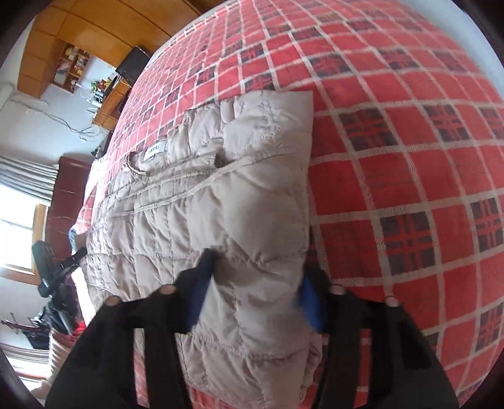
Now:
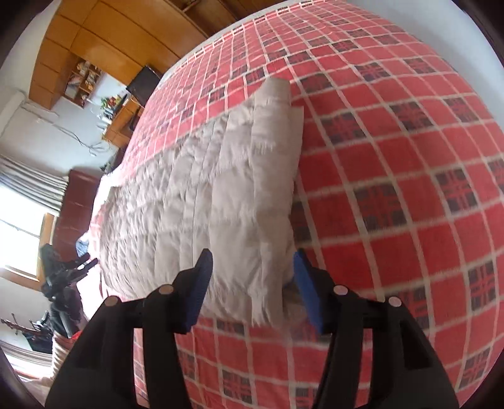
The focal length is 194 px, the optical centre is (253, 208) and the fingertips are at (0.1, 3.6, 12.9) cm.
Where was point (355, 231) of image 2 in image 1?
[378, 274]
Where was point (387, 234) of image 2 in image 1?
[413, 276]
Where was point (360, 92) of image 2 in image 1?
[386, 83]
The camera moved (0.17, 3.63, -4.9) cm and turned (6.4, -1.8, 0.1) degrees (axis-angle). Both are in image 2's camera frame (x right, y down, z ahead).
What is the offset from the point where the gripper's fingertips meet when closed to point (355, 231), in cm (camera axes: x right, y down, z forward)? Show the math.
In image 1: (378, 274)
Lens distortion: too large to triangulate
Depth by eye ≈ 15.0 cm
Right of the camera ≈ 8.8 cm
Down from the camera ≈ 2.0 cm
Offset = (right, down, depth) − fingertips = (8.8, 2.0, 15.0) − (0.1, 3.6, 12.9) = (8.7, -1.6, 2.1) cm
Between the fingers? no
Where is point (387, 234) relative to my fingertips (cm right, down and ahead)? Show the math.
In image 1: (413, 276)
Lens distortion: too large to triangulate
Depth by eye ≈ 13.4 cm
Right of the camera ≈ 11.3 cm
Down from the camera ≈ 2.2 cm
Offset = (right, down, depth) − fingertips = (11.3, 2.2, 13.4) − (0.1, 3.6, 12.9) = (11.2, -1.4, 0.5) cm
Between the fingers? no
